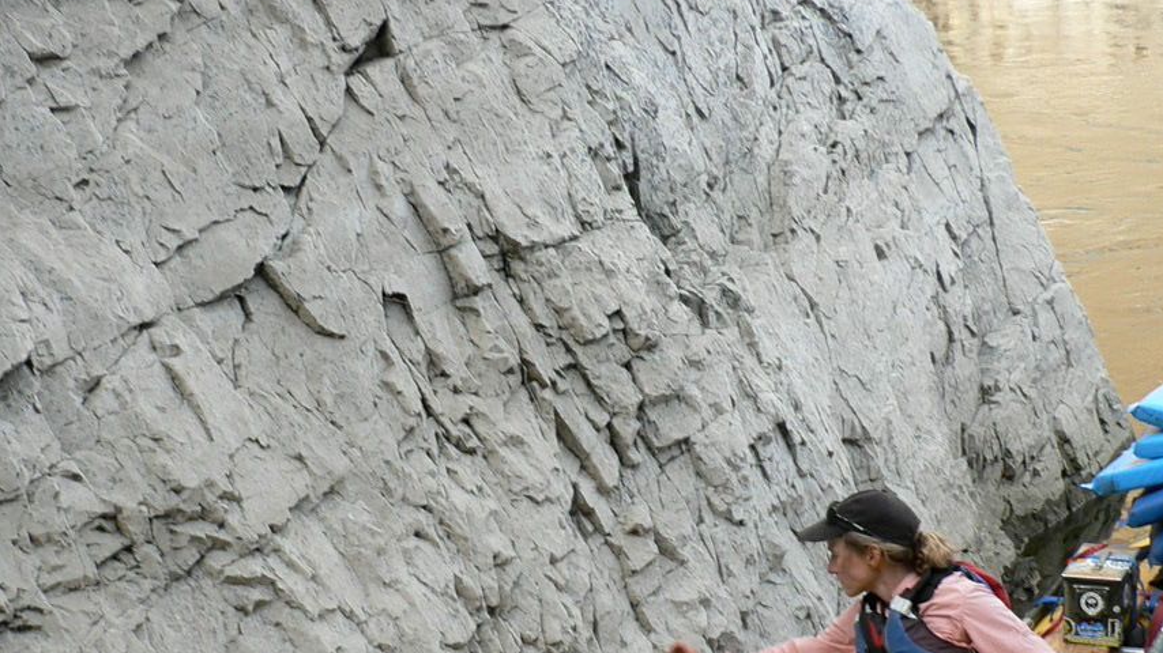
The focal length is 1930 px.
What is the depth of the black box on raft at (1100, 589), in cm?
663.3
